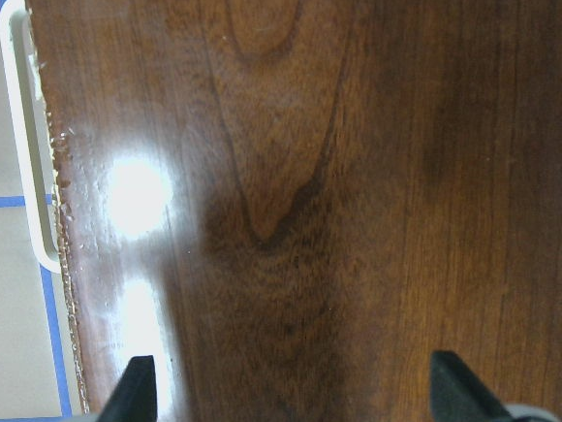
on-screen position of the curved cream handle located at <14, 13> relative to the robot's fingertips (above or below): above
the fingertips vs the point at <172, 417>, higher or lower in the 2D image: higher
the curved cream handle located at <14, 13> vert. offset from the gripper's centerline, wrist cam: 153 millimeters up
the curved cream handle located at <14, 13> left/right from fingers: 150 millimeters left
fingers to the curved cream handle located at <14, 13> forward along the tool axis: 112 millimeters
